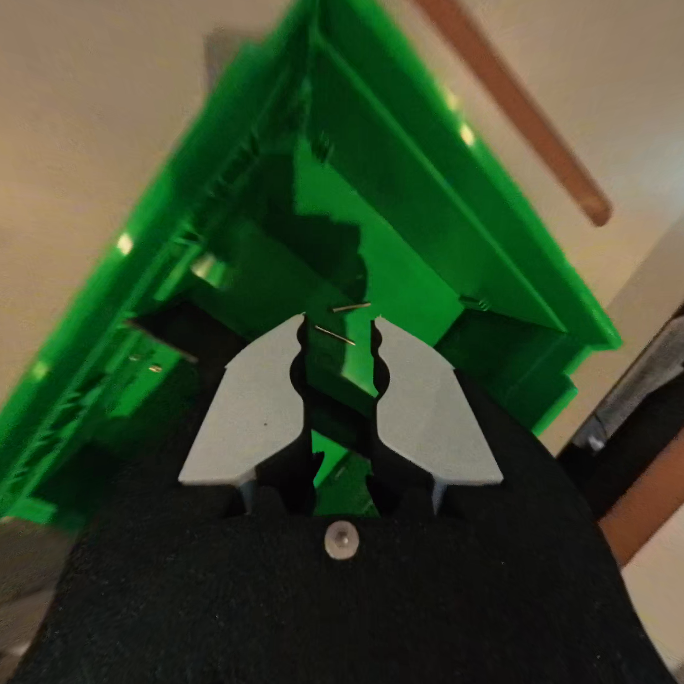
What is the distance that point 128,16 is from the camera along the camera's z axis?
0.494 feet

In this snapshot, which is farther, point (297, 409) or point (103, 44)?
point (103, 44)

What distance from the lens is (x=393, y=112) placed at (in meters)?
0.12

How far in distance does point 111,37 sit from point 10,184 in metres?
0.10

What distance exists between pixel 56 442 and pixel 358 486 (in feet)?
0.63

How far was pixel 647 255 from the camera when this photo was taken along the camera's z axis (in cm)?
27.4

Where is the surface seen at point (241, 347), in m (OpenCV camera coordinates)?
(-0.069, 0.004, 0.197)

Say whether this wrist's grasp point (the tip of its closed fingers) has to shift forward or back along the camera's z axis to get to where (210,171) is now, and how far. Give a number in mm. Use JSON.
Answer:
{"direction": "back", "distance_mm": 36}

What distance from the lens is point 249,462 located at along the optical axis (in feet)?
0.21

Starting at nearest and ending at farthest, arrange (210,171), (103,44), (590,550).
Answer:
1. (590,550)
2. (210,171)
3. (103,44)

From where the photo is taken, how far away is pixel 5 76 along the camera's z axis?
0.15m

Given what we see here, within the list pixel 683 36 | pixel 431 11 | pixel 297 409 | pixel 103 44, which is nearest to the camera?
pixel 297 409

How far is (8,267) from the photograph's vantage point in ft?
0.57

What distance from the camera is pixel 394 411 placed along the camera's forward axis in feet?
0.25

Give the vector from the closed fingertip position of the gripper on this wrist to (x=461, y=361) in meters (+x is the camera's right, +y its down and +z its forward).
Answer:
(0.093, 0.025, 0.082)

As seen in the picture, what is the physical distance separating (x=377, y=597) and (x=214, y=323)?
189 mm

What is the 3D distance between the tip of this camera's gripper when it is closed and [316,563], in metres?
0.11

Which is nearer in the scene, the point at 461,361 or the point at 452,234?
the point at 452,234

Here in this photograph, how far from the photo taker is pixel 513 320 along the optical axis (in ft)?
0.69

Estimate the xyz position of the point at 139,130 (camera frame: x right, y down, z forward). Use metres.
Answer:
(-0.117, -0.122, 0.166)

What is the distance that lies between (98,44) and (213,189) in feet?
0.41

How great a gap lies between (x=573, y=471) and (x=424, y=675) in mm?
420

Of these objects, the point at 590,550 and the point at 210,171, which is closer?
the point at 590,550

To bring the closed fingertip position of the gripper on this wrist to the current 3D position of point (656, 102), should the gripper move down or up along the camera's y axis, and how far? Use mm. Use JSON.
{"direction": "up", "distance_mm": 180}

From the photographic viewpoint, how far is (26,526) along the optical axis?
22.0 centimetres

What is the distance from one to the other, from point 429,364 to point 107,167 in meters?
0.21

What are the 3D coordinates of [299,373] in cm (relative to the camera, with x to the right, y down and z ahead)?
(-1.5, 1.1, 9.9)
